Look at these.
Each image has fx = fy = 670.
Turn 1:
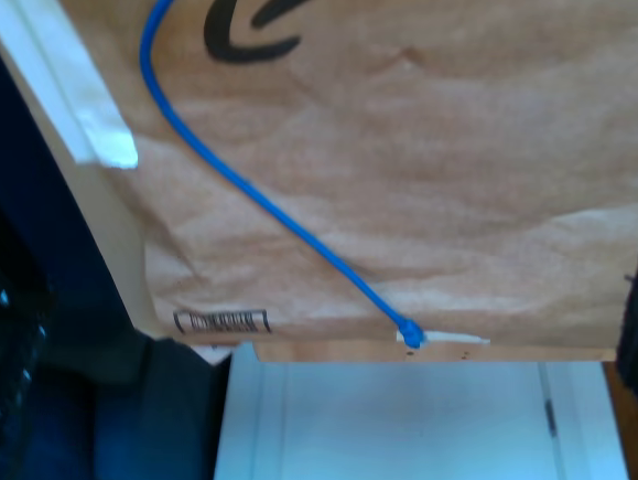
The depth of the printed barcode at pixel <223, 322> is 21.9 inches.
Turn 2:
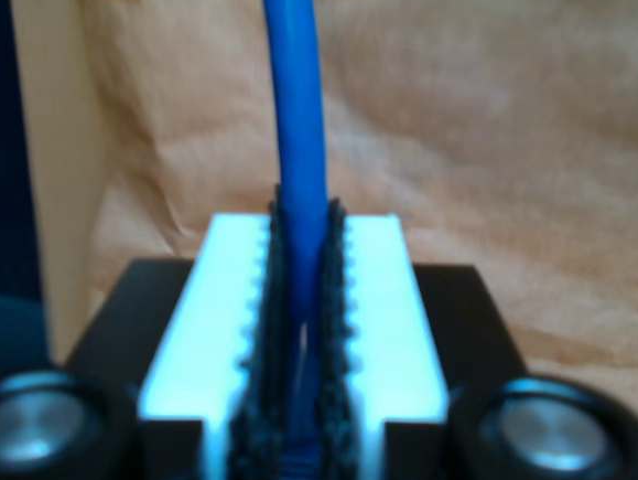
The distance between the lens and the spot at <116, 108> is 11.2 inches.
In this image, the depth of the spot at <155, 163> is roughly 11.2 inches.
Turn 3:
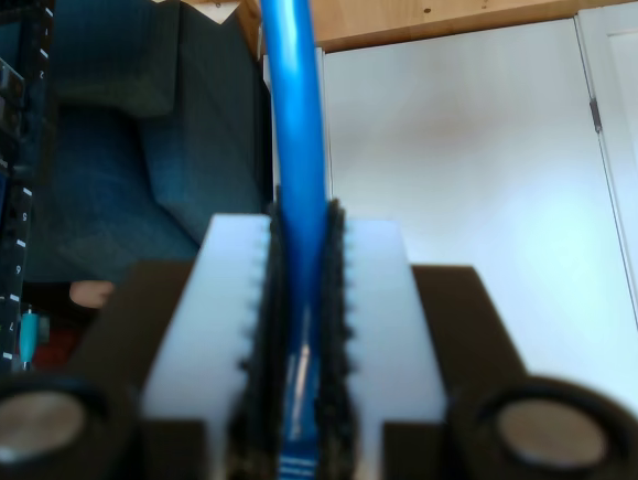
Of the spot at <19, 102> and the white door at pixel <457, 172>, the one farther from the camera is the white door at pixel <457, 172>.
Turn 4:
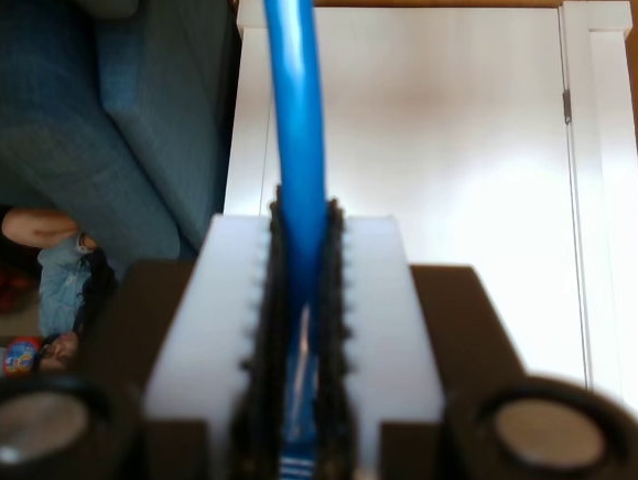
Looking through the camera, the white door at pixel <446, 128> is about 72.7 inches away.
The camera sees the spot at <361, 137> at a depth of 73.0 inches.
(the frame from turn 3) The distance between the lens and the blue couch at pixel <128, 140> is 47.5 inches.
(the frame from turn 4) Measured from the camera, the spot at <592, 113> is 72.5 inches away.
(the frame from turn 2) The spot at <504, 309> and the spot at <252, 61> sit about 5.7 inches from each other.
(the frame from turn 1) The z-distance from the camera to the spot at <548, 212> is 18.3 inches.
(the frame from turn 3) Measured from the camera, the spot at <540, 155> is 73.1 inches away.
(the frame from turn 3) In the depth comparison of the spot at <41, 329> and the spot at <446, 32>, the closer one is the spot at <446, 32>.
